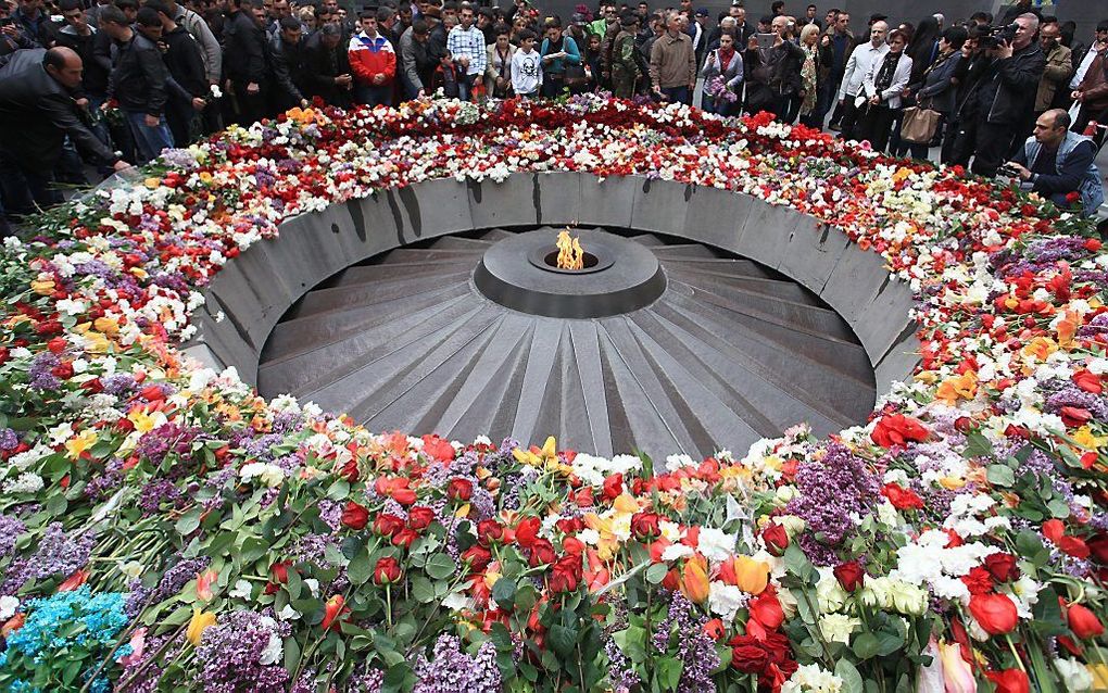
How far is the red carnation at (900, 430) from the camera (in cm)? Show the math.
Opposite edges: (870, 437), (928, 430)
Actual size ≈ 31.4 cm
Apparent size = sqrt((928 - 870)^2 + (437 - 430)^2) = 58 px
Focal length ≈ 650 px
Distance from the camera = focal length * actual size / apparent size = 650 * 31.4 / 58 = 351.9 cm
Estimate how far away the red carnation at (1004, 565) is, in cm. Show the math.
Opposite edges: (985, 566), (1018, 566)
Actual size ≈ 12.1 cm
Apparent size = 1018 - 985 = 33 px
Distance from the camera = focal length * actual size / apparent size = 650 * 12.1 / 33 = 238.3 cm
